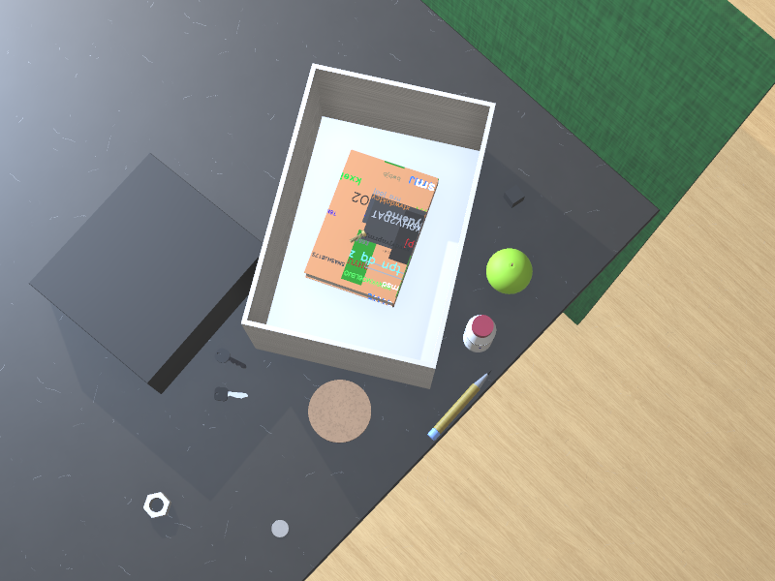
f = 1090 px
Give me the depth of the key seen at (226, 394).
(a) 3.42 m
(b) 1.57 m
(b) 1.57 m
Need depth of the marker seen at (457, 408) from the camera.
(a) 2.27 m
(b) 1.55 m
(b) 1.55 m
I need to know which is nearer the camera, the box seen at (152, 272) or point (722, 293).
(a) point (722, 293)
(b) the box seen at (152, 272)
(b) the box seen at (152, 272)
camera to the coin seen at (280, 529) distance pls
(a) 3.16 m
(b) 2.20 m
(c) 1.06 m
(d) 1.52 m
(d) 1.52 m
